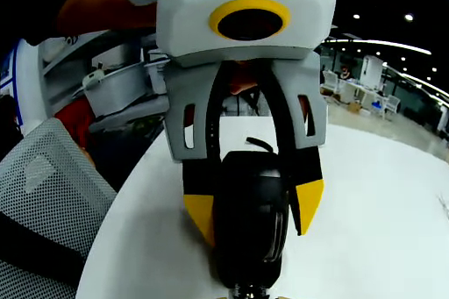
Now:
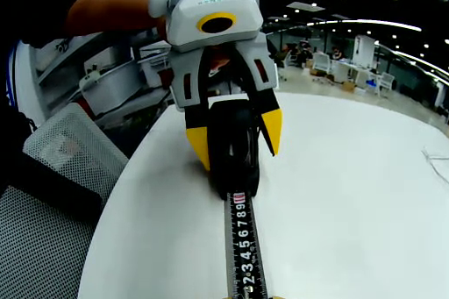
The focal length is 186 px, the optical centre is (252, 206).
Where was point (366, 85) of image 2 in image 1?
[371, 107]
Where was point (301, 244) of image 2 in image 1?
out of view
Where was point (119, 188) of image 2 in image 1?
[104, 237]
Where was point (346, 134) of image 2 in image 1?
[371, 185]
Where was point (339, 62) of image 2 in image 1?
[347, 82]
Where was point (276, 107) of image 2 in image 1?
[318, 177]
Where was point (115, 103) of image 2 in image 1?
[117, 107]
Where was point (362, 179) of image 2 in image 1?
[389, 251]
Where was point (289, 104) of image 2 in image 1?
hidden
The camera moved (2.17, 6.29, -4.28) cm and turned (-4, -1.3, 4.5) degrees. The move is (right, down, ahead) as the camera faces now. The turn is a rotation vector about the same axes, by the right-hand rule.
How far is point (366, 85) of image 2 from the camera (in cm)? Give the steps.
Match in image 1: (371, 107)
Lens distortion: too large to triangulate
Depth ≈ 298.3 cm
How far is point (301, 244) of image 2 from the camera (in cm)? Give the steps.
Match in image 1: out of view, so can't triangulate
Depth ≈ 15.6 cm
